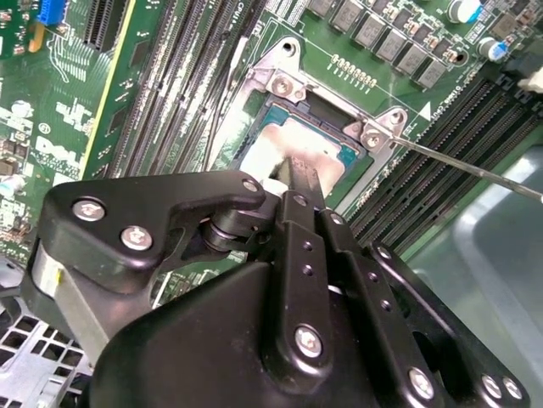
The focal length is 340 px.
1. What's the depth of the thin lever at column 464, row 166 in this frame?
About 11.0 cm from the camera.
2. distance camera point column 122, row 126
Looks like 15.1 cm.
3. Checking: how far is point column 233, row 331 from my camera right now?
Roughly 6.7 cm.
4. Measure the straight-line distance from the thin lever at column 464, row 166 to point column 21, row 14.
They're about 16.0 cm apart.
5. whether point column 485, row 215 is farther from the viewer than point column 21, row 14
Yep.
